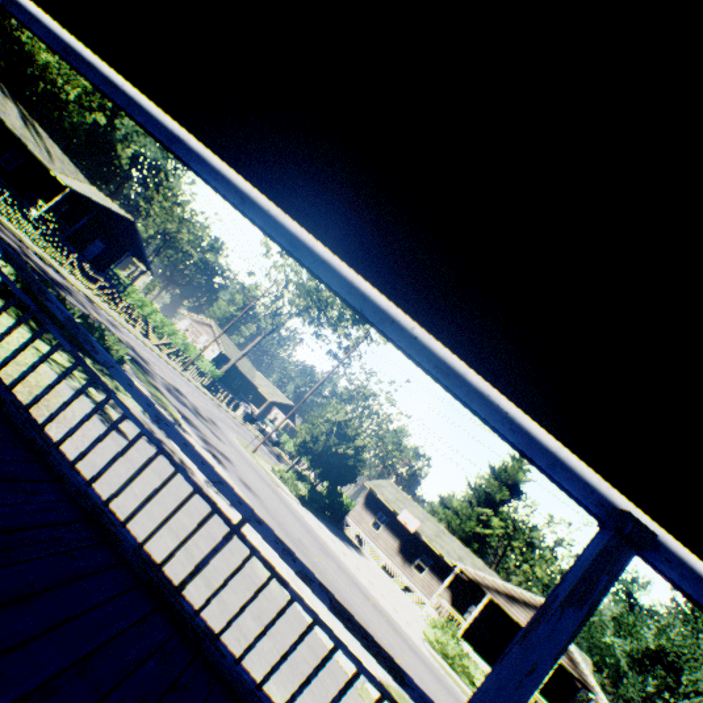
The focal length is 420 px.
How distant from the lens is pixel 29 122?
3659 cm

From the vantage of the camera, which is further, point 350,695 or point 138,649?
point 350,695

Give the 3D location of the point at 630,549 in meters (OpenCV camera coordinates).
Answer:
(2.36, 1.69, 3.67)

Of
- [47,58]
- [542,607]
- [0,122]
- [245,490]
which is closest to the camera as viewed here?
[542,607]

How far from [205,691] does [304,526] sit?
18.7 m

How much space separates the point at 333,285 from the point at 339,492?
33552 millimetres

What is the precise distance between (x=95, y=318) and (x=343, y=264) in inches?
818

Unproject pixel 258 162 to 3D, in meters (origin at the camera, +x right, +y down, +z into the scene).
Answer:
(-0.95, -1.90, 4.25)

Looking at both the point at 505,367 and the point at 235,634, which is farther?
the point at 235,634

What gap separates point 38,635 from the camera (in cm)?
223

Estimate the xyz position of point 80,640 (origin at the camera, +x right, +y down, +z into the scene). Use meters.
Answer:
(-1.69, 1.80, 2.44)

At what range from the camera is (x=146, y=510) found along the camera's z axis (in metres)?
7.22

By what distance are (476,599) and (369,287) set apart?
120 feet

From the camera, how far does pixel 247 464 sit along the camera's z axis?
2232 centimetres

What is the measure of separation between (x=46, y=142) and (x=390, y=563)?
4912 centimetres

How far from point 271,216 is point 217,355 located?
56.5 meters

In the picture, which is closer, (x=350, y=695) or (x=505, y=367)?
(x=505, y=367)

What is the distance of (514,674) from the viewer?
3352 millimetres

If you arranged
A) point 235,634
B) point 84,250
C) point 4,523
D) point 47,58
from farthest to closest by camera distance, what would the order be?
point 47,58 → point 84,250 → point 235,634 → point 4,523

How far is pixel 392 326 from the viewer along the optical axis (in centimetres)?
437

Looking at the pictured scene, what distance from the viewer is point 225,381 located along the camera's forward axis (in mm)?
62148

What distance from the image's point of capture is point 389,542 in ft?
121

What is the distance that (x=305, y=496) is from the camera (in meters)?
27.8
